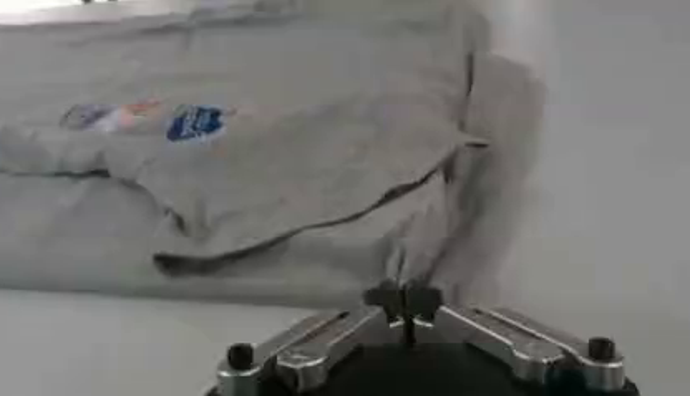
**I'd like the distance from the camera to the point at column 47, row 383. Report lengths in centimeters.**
About 24.1 centimeters

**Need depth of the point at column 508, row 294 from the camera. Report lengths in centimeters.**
About 22.7 centimeters

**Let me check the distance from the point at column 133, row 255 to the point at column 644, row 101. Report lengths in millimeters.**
About 297 millimeters

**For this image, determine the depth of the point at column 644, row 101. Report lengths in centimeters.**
About 30.8 centimeters

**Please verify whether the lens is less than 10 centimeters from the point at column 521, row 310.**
No

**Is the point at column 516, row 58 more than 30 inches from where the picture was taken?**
No

